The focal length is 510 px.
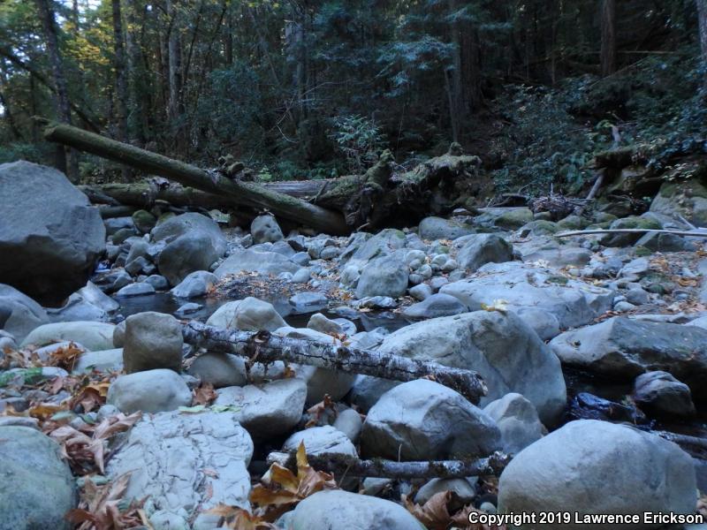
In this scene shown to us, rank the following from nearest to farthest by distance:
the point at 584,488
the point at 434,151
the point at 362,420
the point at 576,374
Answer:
the point at 584,488 → the point at 362,420 → the point at 576,374 → the point at 434,151

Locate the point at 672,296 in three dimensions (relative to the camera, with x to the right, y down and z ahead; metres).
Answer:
(3.64, 0.36, 5.80)

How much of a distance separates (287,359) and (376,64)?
13535mm

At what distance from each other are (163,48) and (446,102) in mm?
10396

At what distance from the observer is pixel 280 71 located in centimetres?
1603

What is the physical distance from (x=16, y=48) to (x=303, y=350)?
17765mm

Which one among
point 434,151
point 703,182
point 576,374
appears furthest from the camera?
point 434,151

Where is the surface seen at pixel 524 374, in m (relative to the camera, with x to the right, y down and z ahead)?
(1.17, 0.76, 3.49)

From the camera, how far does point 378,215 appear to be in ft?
33.8

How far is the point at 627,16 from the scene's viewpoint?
16.6 metres

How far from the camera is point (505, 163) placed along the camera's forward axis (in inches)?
552

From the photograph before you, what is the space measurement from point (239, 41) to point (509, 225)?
12.4 meters

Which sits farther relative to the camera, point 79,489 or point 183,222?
point 183,222

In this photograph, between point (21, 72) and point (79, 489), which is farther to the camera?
point (21, 72)

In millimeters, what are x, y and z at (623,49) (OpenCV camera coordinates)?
(8872, -7101, 16688)

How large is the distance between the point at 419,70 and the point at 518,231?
23.6 feet

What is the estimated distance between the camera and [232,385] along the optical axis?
303 cm

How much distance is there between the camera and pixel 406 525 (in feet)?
5.91

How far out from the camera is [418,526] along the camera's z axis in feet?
6.07

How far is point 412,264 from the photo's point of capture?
7520 millimetres

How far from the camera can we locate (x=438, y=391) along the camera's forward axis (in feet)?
8.55

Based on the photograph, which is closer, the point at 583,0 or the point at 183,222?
the point at 183,222

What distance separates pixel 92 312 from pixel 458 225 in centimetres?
646
